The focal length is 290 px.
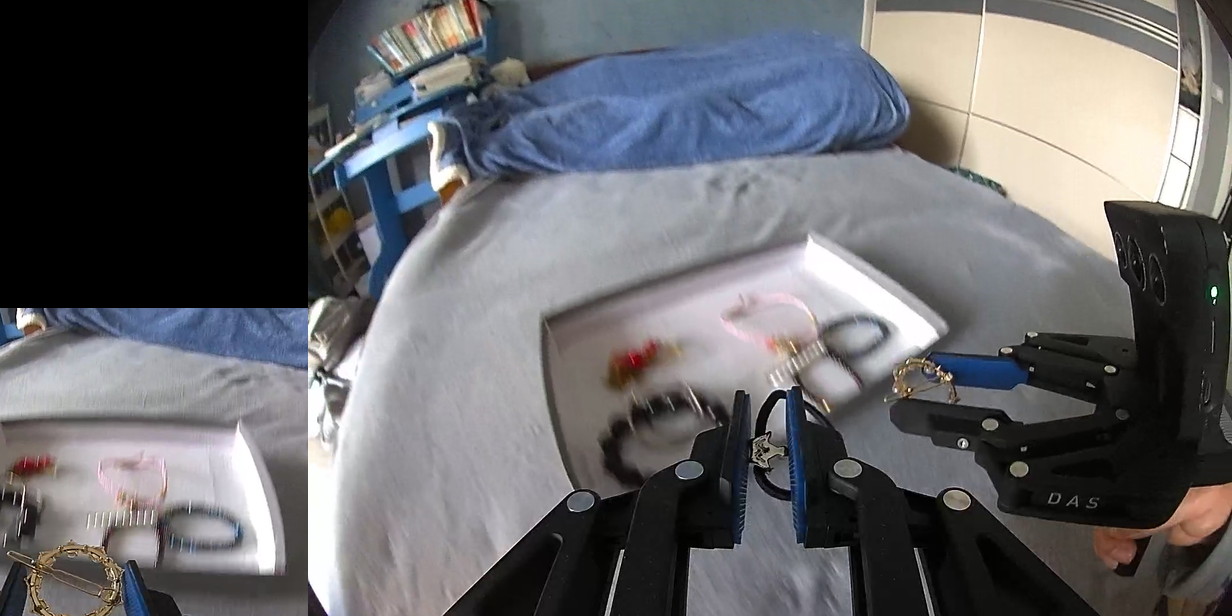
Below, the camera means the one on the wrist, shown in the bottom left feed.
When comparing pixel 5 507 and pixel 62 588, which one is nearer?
pixel 62 588

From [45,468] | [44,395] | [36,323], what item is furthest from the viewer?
[36,323]

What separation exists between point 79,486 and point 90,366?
0.418 meters

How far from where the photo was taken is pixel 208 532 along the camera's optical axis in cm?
23.0

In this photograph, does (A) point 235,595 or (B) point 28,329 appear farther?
(B) point 28,329

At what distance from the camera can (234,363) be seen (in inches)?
27.72

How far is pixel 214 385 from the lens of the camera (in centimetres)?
52.2

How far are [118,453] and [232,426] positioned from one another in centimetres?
13.2

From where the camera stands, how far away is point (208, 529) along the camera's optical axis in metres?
0.232

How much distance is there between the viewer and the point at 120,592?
0.360ft

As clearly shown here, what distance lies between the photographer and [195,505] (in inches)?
9.86

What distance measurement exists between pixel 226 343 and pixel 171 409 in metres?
0.503

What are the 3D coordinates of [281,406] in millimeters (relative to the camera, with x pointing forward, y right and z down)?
(470, 226, -98)

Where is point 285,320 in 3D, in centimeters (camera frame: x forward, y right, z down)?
(76.5, 43.0, -43.3)

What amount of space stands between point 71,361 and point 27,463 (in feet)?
1.478

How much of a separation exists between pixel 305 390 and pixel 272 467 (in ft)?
1.186

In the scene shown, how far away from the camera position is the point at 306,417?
44.7 centimetres

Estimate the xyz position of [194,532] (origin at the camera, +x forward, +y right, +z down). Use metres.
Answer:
(0.230, 0.034, 0.054)

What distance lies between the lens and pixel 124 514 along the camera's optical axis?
24.2 cm

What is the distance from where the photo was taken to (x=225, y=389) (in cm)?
50.8

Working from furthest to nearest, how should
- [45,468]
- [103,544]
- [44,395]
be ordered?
1. [44,395]
2. [45,468]
3. [103,544]

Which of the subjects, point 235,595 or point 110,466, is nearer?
point 235,595

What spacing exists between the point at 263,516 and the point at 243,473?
0.073 m
